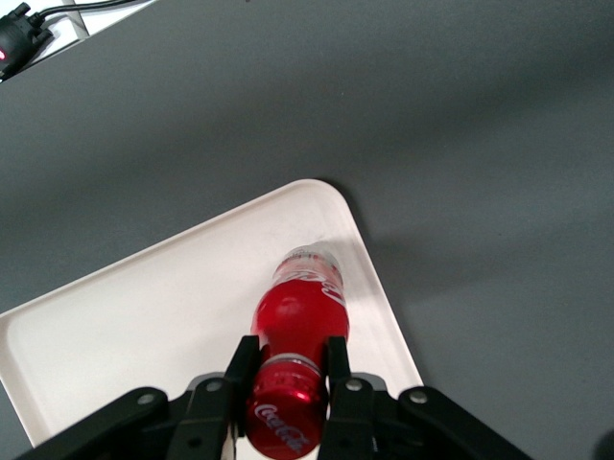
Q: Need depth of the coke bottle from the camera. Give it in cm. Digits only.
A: 16.1
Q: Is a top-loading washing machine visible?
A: No.
